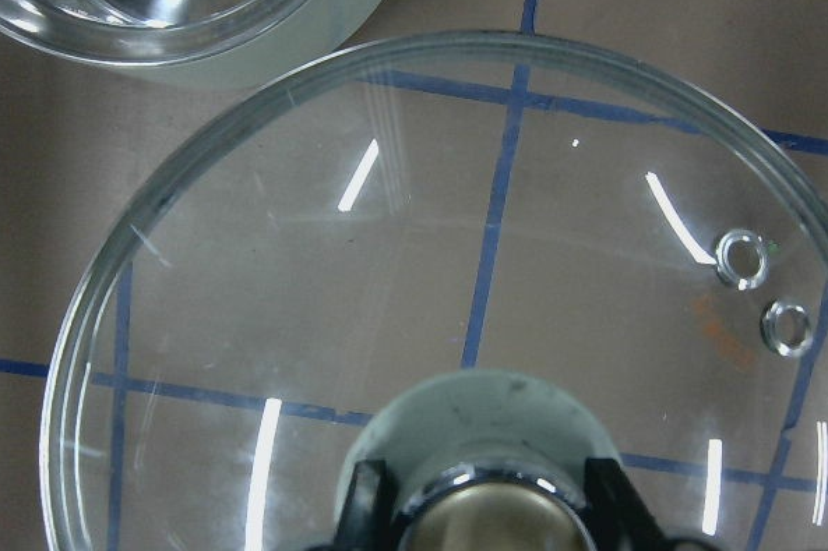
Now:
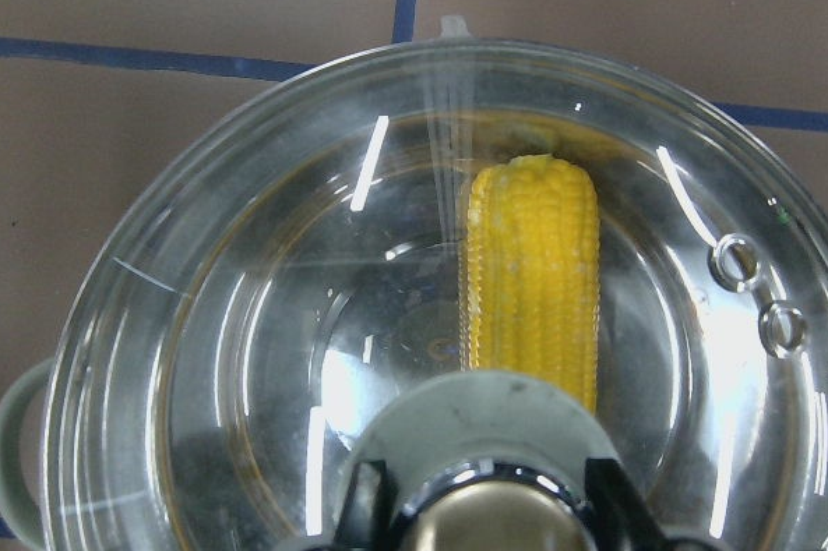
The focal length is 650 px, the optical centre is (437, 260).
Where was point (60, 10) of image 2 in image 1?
out of view
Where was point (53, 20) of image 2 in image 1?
out of view
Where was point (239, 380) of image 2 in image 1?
out of view
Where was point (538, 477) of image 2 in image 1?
moved
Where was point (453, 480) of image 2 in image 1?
moved
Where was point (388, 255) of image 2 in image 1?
out of view
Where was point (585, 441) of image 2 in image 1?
moved
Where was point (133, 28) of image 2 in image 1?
out of view
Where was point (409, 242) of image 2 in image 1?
out of view
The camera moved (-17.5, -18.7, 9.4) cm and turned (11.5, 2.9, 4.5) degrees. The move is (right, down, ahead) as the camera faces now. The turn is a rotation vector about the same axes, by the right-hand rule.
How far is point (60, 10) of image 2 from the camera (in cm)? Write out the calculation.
Match in image 1: out of view, so can't triangulate
Depth by eye ≈ 31.3 cm
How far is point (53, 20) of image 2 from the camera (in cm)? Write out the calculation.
Match in image 1: out of view, so can't triangulate
Depth by eye ≈ 31.3 cm
